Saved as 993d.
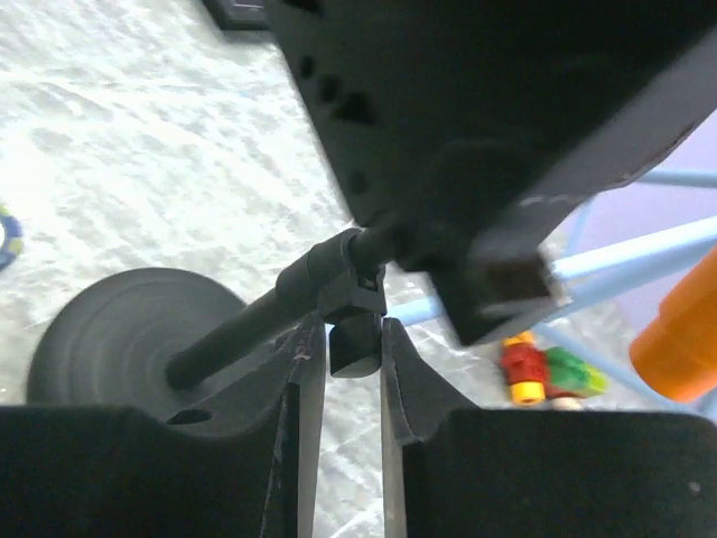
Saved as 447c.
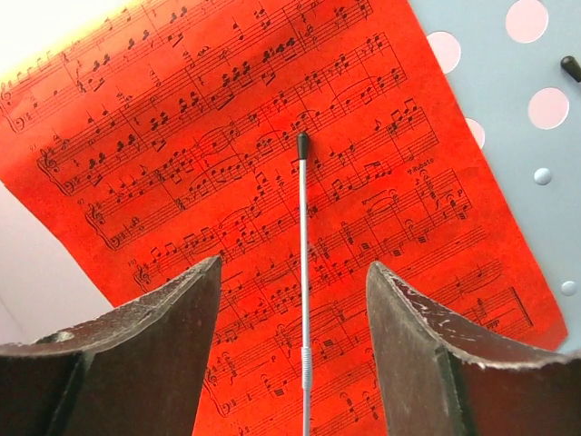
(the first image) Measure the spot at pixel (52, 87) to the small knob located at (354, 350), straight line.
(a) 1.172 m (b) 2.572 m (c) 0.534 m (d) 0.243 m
d
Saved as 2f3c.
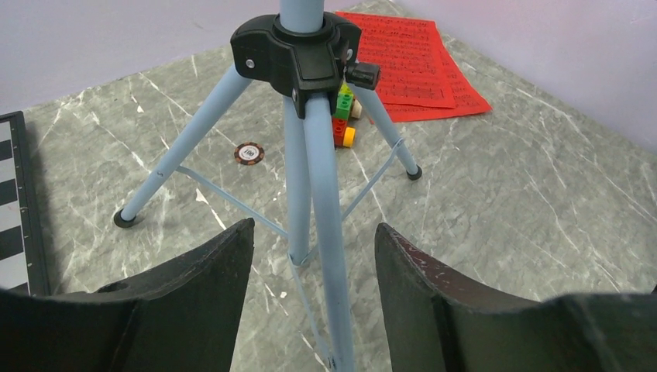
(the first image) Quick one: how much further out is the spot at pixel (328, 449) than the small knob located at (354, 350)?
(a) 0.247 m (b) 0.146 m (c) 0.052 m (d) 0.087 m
b
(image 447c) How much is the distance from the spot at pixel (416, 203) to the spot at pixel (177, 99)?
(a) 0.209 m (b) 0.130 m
b
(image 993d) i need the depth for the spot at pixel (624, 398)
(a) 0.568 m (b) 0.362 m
a
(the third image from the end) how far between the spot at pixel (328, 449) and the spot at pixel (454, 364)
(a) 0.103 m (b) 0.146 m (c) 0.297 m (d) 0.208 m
b
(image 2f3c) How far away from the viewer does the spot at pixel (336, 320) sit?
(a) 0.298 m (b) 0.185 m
b
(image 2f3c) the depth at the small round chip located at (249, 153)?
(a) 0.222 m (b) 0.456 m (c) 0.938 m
b
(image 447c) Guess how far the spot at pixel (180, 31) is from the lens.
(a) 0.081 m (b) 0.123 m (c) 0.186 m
c
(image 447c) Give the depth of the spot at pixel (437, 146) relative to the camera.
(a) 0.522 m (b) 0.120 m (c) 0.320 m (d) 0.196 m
d
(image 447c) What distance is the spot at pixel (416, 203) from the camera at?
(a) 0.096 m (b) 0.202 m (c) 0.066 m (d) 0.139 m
b
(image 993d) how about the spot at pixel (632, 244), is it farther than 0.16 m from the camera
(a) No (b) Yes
b
